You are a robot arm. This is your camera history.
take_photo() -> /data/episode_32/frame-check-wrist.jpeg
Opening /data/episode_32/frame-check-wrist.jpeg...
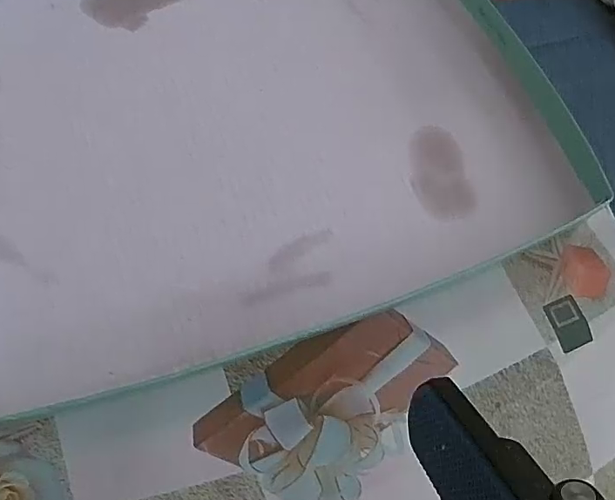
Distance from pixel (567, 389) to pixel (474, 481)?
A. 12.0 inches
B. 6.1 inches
B
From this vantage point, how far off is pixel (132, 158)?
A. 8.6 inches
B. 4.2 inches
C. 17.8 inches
A
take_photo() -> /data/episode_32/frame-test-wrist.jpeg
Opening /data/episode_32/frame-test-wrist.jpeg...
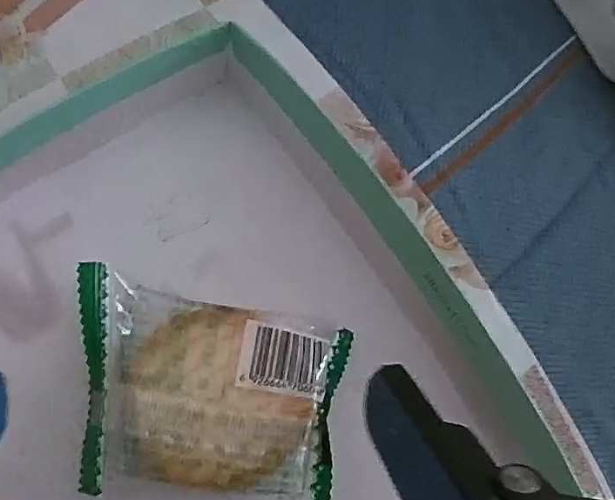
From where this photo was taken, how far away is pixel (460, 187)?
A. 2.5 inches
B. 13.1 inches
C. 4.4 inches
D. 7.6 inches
D
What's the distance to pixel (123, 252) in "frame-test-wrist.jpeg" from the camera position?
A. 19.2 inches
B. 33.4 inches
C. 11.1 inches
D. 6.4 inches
D
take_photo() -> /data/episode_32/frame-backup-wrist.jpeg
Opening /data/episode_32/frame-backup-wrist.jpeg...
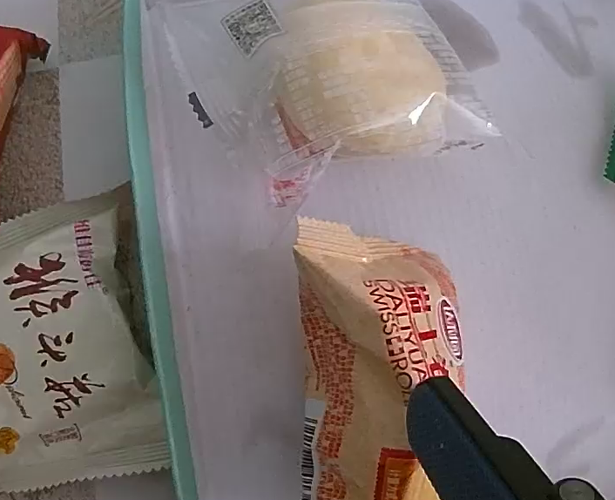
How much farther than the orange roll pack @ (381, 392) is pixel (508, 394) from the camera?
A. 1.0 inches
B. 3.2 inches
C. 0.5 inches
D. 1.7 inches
D
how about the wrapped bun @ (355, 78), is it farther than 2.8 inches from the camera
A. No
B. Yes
B
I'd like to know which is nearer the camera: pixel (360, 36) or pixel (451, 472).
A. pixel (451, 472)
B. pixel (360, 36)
A
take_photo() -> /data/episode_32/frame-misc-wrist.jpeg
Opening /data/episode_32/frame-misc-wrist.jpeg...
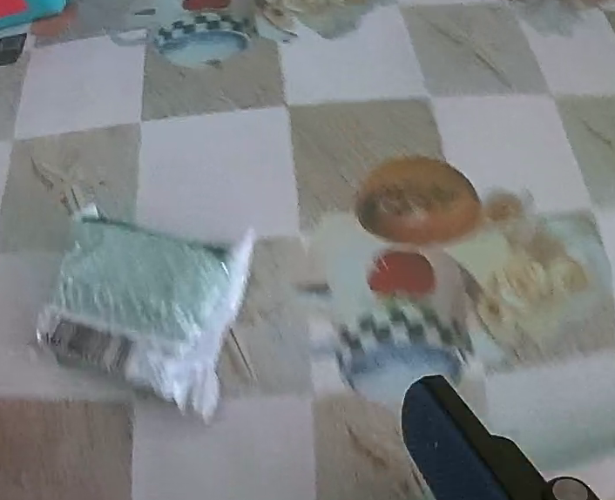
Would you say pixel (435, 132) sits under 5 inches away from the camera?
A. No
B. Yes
A
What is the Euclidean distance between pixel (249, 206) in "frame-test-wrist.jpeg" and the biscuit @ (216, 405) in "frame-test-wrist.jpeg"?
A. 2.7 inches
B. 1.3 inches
A
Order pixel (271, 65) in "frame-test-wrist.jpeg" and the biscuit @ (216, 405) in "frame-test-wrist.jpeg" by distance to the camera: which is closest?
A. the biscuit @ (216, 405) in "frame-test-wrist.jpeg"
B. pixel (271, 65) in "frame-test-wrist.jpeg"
A
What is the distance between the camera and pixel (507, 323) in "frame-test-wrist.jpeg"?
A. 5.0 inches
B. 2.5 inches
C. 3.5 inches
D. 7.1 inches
D
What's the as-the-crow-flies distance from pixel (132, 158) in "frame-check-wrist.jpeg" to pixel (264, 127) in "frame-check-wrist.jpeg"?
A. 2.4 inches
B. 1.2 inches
A
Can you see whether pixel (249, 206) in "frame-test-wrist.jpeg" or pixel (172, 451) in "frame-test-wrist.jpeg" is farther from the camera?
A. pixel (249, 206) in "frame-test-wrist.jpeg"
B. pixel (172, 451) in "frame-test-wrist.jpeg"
A
